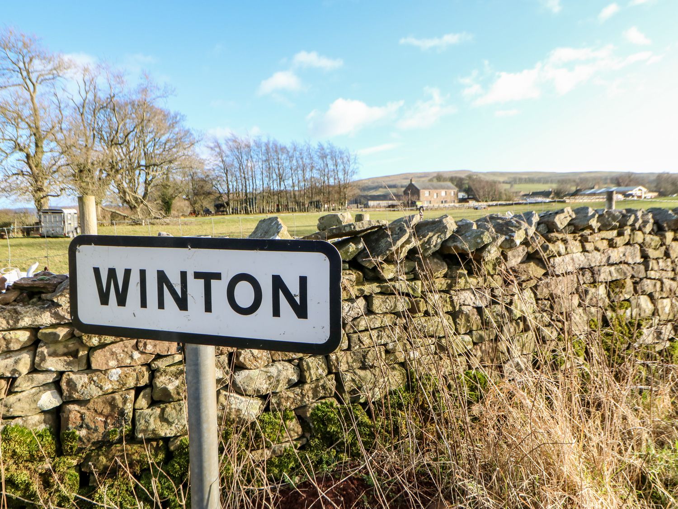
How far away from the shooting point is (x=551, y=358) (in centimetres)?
290

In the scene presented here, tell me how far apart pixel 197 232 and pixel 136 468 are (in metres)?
13.7

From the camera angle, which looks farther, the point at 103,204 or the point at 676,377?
the point at 103,204

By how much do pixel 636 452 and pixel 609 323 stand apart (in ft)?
8.13

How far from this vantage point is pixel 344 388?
10.4 ft

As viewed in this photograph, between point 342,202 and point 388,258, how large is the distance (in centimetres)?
613

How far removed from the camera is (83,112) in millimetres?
21844

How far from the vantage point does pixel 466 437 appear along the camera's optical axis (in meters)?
2.20

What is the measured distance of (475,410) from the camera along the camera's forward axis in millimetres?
2590

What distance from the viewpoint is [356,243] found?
10.8 ft

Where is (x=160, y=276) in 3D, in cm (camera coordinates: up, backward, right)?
(-6, -105, -45)

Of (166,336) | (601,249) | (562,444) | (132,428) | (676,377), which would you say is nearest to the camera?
(166,336)

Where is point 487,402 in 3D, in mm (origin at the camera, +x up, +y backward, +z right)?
(-819, -2328, 825)

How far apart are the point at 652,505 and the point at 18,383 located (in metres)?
3.58

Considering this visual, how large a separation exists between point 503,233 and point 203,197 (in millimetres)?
27045

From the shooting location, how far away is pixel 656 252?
5195 mm

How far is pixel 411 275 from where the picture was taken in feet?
11.4

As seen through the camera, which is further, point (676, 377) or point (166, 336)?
point (676, 377)

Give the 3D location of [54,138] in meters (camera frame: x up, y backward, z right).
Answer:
(5.45, -19.70, -13.32)

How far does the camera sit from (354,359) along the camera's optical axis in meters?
3.27

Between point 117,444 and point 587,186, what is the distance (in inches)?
383

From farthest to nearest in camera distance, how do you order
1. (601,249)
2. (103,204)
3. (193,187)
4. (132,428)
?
1. (193,187)
2. (103,204)
3. (601,249)
4. (132,428)
